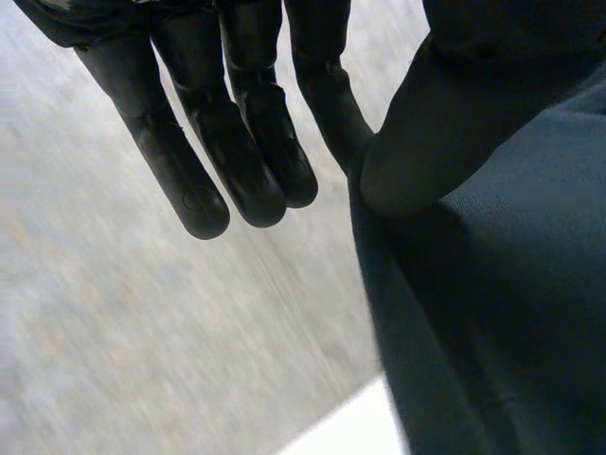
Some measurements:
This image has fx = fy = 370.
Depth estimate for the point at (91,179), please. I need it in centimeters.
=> roughly 65 cm
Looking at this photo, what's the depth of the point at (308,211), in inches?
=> roughly 30 in
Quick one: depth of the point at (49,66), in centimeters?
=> roughly 65 cm
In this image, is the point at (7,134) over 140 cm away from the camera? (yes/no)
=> no
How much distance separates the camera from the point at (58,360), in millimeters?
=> roughly 616 mm
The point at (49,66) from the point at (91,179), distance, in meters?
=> roughly 0.21 m
